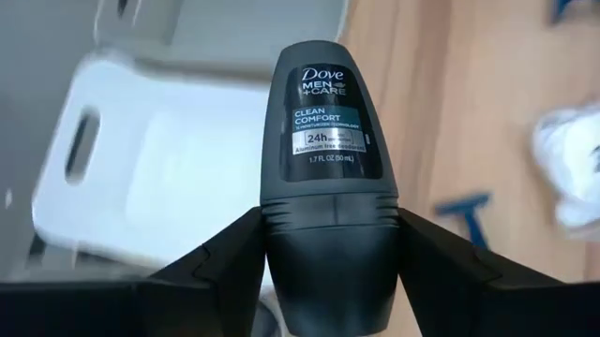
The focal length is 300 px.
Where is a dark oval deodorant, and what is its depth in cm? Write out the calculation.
Pixel: (328, 185)
Endpoints: (260, 190), (395, 187)
Span in the image = √((395 - 260)² + (190 - 187)²) = 135 px
Actual span ≈ 4.2 cm
Distance = focal length × actual span / span in the image = 300 × 4.2 / 135 = 9.3 cm
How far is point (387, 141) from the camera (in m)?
0.26
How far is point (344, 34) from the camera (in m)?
0.29
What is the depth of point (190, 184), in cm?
27.9
